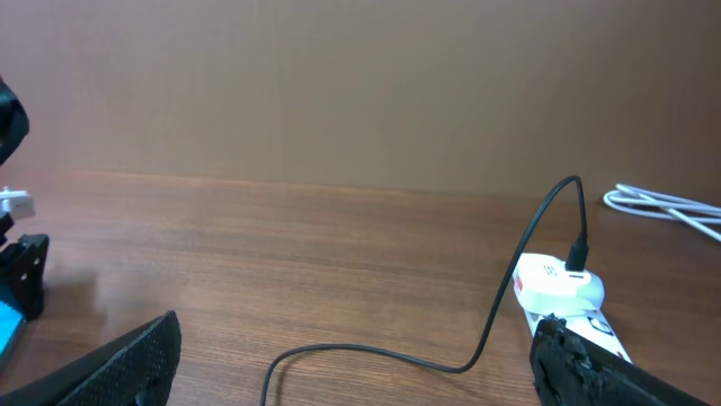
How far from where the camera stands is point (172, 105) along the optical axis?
0.614 meters

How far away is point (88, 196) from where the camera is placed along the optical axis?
588 millimetres

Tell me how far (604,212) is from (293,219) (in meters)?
0.475

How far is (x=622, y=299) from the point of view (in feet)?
1.250

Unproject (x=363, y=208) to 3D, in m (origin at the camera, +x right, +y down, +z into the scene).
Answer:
(0.010, 0.010, 0.565)

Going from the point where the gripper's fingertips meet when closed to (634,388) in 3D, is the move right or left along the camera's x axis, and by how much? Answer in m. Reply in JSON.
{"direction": "right", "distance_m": 0.047}

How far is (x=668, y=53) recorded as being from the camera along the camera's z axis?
486 millimetres

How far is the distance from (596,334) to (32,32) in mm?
876

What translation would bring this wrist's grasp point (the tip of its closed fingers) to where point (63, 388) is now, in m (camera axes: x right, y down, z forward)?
(-0.048, -0.004, -0.036)

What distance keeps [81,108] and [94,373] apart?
0.752 meters

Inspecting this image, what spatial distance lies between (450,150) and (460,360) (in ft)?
1.172

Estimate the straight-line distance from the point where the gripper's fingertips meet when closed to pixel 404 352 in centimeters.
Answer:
24.4

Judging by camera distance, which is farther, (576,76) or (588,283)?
(576,76)

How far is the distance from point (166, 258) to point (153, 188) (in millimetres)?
232

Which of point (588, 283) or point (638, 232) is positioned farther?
point (638, 232)

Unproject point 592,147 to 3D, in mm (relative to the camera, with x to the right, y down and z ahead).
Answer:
(359, -84, 554)

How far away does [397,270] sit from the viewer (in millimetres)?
422

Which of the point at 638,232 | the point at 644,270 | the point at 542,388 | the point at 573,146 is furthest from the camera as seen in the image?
the point at 573,146

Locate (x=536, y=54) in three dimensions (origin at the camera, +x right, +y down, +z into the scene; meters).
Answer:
(0.252, -0.206, 0.508)

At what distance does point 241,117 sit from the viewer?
0.608m

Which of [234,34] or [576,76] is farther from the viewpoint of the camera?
[234,34]

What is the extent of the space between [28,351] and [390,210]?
43.0 cm

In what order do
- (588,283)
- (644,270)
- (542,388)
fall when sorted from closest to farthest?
(542,388)
(588,283)
(644,270)

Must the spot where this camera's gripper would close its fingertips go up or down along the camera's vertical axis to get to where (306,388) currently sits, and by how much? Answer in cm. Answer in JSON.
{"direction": "down", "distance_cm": 11.0}

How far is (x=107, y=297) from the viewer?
37.4 centimetres

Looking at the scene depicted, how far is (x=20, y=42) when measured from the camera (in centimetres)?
60.2

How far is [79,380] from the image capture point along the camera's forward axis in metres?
0.062
